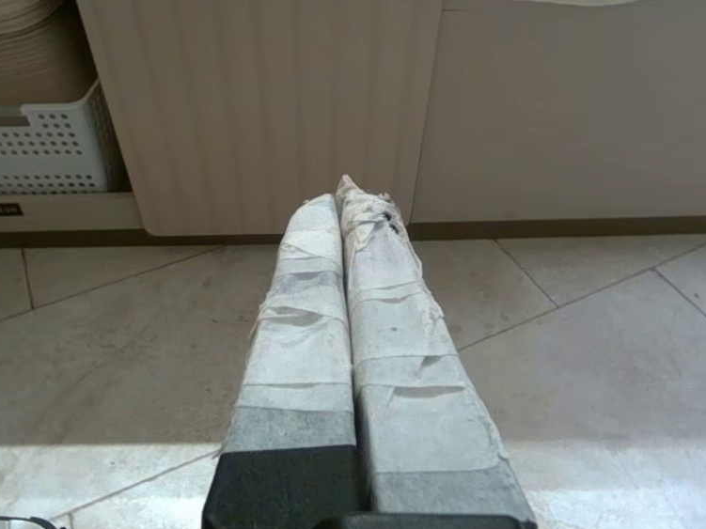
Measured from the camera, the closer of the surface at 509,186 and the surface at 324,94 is the surface at 324,94.
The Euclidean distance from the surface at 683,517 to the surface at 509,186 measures 46.2 cm.
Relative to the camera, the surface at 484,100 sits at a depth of 78.7 cm.
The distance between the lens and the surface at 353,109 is 76.8 cm.
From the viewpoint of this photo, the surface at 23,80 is 75.0 cm away.
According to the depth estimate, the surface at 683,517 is 73.1 cm from the camera.
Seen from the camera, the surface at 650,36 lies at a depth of 73.6 cm.
